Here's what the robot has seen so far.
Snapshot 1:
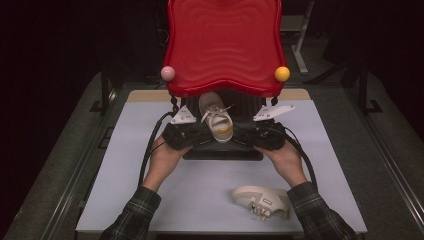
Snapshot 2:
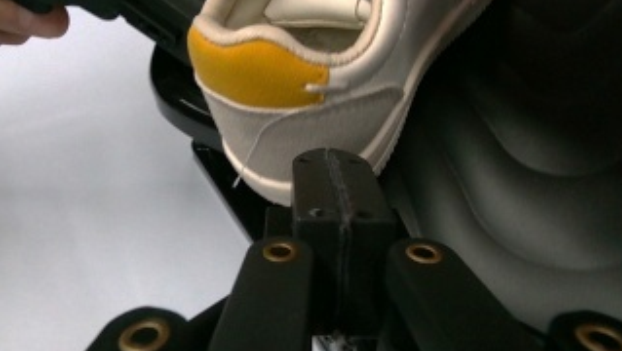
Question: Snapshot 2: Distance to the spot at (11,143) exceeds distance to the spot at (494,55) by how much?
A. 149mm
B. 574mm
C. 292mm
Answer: A

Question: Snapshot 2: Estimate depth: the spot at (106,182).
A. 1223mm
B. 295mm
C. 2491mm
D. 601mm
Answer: B

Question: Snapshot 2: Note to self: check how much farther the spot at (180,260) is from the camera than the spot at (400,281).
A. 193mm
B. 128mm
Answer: A

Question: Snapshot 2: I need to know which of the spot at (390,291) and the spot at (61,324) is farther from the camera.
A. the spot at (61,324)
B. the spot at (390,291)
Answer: A

